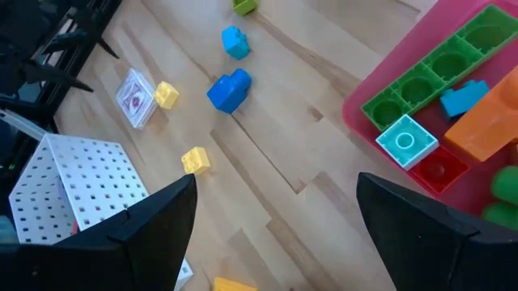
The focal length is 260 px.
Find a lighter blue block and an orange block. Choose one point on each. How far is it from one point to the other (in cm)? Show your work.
Lighter blue block: pixel (405, 141), depth ≈ 21.0 cm
Orange block: pixel (484, 130), depth ≈ 18.3 cm
Gap across the image ≈ 4.1 cm
Depth gap = 21.0 − 18.3 = 2.7 cm
Straight-line distance = √(gap across the image² + depth gap²) = √(4.1² + 2.7²) = 4.9 cm
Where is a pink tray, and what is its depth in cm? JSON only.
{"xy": [466, 195], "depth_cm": 22.9}
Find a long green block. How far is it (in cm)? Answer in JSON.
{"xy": [490, 31], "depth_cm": 21.4}
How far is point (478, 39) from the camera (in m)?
0.22
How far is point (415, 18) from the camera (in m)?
0.27
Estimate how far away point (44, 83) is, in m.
0.68
